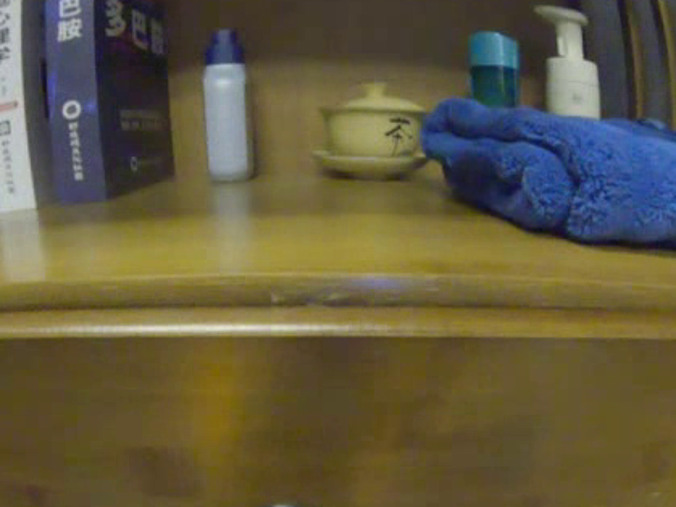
> What depth does the camera see the white bottle at (x=225, y=105) at (centimetres)?
About 36.1 centimeters.
> From where this photo was taken, how far away is the countertop at (x=273, y=254) (centimetres)?
Depth: 15.3 centimeters.
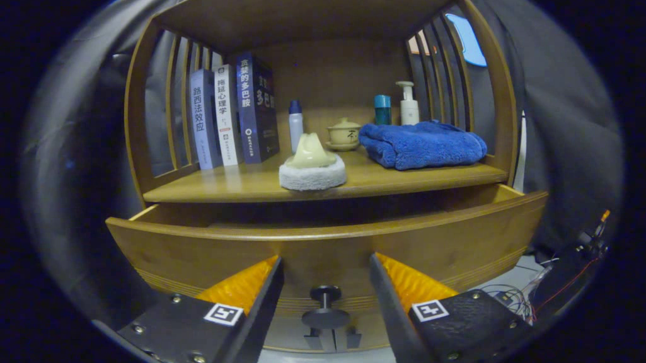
> What depth does the camera see the blue cap at (x=295, y=106) at (centimetres)?
About 43.5 centimeters.
> From where this photo was taken, how far away is the spot at pixel (x=288, y=303) (centimetres)?
Depth: 14.7 centimeters.
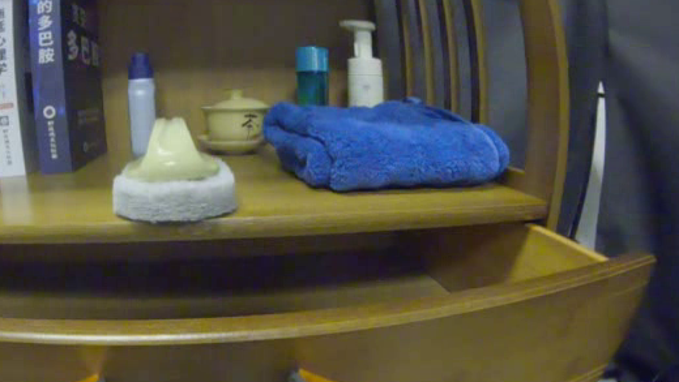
> What depth does the camera see the folded blue towel at (x=387, y=144) at (centimetres)?
About 30.0 centimeters.
> From where this photo was taken, how far away is the little lidded cup at (x=233, y=121) (centimetres)?
Depth: 44.8 centimeters.
